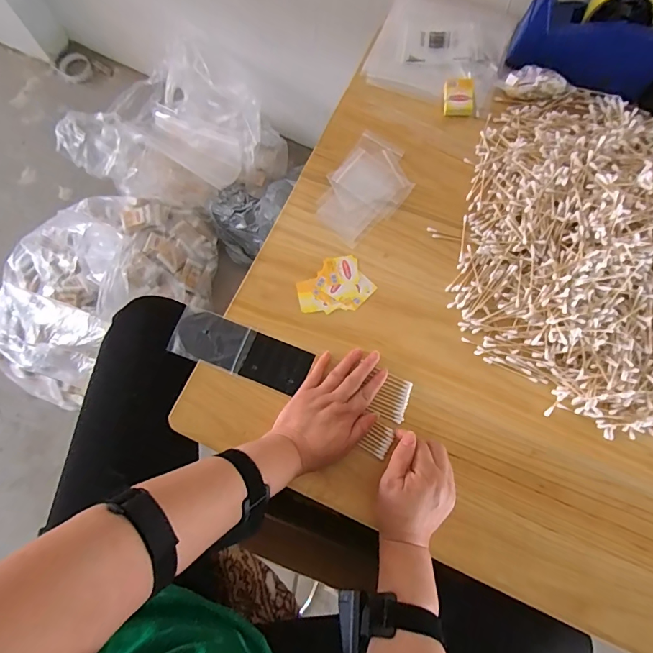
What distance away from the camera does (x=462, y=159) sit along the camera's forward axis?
0.587 metres

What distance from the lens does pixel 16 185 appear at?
3.855 ft

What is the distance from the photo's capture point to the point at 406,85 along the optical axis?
24.21 inches

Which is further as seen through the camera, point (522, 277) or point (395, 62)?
point (395, 62)

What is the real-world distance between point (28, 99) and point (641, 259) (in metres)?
1.676

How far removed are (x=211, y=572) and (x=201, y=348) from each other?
0.961 feet

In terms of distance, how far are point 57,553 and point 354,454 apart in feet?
1.058

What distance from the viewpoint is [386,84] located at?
2.022 feet

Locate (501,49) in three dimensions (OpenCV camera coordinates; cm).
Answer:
(27.0, -42.7, 61.7)

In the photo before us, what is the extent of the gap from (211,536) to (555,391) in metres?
0.438

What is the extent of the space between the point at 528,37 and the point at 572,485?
2.022 ft

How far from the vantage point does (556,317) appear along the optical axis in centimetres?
50.1

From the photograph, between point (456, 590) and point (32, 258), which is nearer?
point (456, 590)

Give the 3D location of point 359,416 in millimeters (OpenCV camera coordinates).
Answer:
(40, 110, 491)

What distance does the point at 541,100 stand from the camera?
0.598 m

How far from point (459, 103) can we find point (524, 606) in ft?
2.216

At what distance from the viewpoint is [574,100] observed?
1.966ft

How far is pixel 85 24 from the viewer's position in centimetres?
125.4

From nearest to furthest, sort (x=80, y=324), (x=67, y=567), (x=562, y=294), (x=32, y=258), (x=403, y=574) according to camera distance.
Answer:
1. (x=67, y=567)
2. (x=403, y=574)
3. (x=562, y=294)
4. (x=80, y=324)
5. (x=32, y=258)

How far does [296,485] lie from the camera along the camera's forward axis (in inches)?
19.08

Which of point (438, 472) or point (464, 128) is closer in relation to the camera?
point (438, 472)

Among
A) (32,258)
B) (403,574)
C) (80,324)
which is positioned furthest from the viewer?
(32,258)

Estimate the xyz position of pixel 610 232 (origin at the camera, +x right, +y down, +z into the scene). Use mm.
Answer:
(360, -119, 506)
